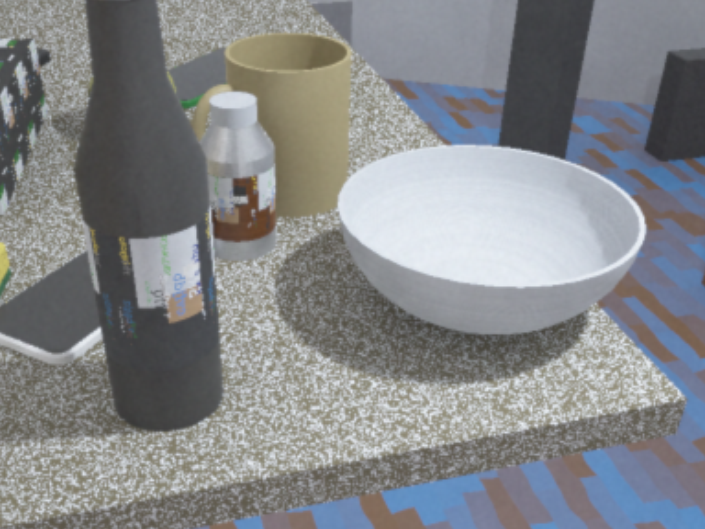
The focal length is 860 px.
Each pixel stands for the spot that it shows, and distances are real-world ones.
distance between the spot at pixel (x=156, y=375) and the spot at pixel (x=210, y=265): 6 cm
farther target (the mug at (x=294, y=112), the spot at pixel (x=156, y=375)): the mug at (x=294, y=112)
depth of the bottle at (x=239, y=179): 56 cm
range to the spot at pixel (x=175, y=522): 42 cm
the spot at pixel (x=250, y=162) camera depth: 56 cm
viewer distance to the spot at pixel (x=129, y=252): 39 cm
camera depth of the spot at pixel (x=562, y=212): 59 cm
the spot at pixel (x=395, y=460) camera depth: 44 cm
